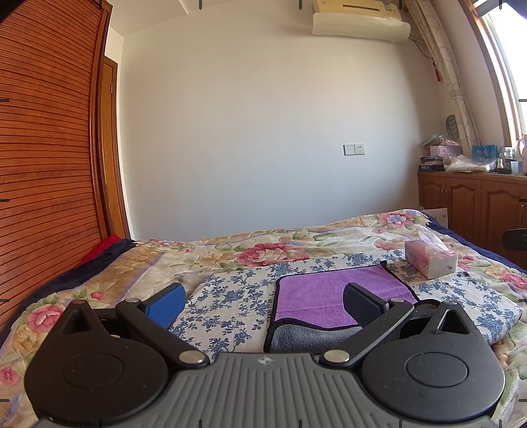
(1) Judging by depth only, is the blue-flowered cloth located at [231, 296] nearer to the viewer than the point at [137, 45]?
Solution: Yep
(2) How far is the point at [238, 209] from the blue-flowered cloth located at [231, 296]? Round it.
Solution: 1.4 meters
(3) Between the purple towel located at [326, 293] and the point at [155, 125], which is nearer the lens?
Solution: The purple towel located at [326, 293]
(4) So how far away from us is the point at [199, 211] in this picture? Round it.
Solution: 1.9 meters
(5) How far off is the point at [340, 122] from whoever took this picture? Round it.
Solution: 1.7 meters
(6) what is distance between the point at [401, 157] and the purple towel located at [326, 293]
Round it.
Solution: 1.7 meters
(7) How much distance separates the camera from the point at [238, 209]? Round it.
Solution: 1.9 meters
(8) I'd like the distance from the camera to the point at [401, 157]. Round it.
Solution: 1.7 meters
